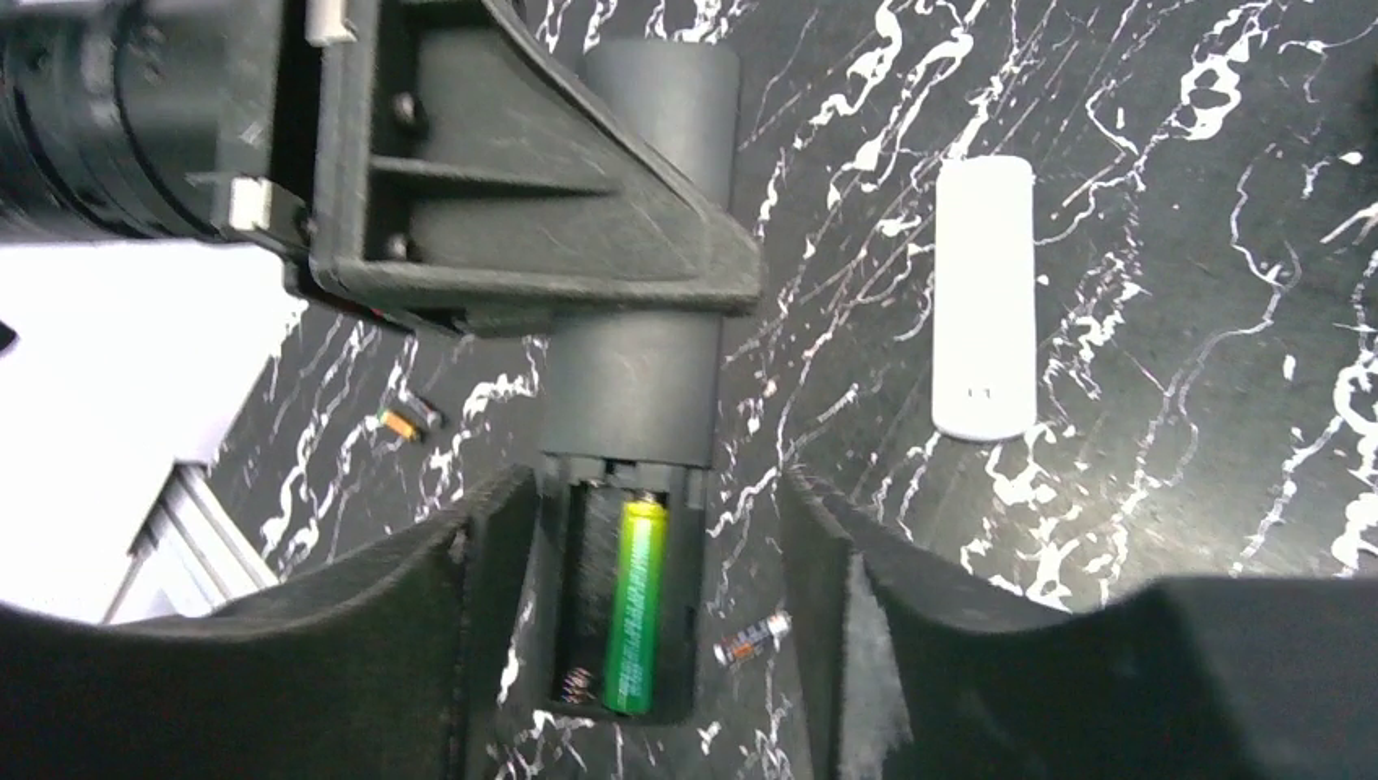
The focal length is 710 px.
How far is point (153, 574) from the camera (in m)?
0.62
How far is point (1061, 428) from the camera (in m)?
0.32
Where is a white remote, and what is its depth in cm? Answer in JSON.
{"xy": [983, 252], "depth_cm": 34.1}
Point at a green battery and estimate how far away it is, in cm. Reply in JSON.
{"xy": [629, 673], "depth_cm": 14.2}
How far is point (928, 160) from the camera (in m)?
0.38
